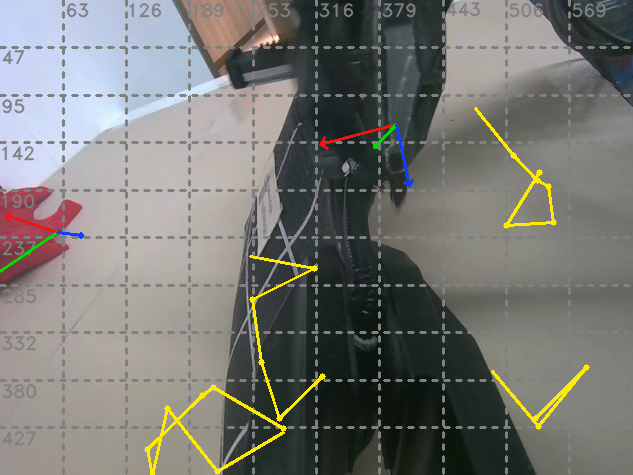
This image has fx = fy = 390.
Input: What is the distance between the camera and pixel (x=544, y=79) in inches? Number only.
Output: 11.8
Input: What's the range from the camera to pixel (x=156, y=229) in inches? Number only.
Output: 14.6
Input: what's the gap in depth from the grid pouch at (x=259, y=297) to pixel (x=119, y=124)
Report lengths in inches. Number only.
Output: 27.4
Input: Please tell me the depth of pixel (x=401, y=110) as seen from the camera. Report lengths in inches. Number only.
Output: 3.0
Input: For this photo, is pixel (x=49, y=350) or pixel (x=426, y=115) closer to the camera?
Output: pixel (x=426, y=115)
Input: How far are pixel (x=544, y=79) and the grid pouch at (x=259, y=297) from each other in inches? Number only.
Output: 11.4
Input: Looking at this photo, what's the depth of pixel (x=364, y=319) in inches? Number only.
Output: 2.7
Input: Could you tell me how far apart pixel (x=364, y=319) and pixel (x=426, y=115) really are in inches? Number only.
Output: 1.7
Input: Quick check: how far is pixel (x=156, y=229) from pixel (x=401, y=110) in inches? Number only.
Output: 13.4
